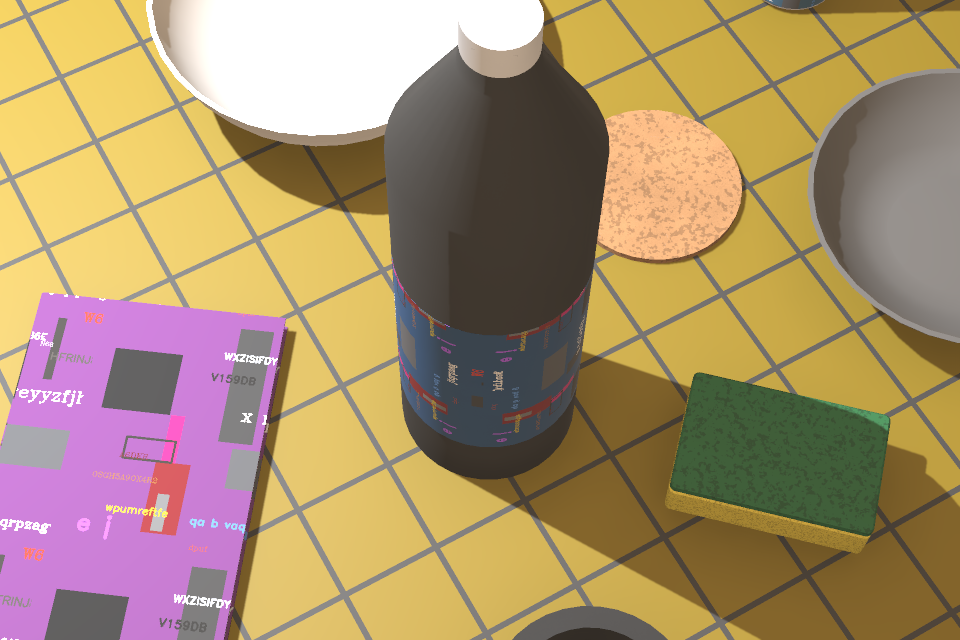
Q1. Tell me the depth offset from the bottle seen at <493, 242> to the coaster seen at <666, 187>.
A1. 28.1 centimetres.

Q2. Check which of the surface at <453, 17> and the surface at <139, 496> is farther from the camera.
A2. The surface at <453, 17>.

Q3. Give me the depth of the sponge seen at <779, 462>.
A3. 81.2 centimetres.

